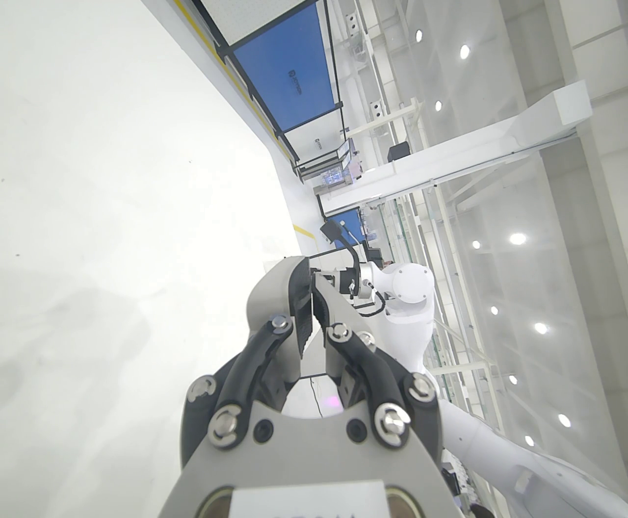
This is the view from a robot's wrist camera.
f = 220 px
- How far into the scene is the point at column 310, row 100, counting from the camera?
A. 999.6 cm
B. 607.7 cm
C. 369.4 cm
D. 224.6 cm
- D. 224.6 cm
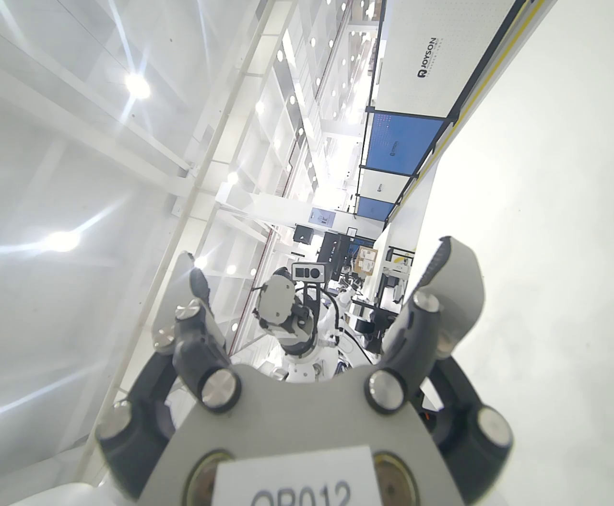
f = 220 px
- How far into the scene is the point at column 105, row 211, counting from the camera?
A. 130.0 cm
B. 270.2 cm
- B. 270.2 cm
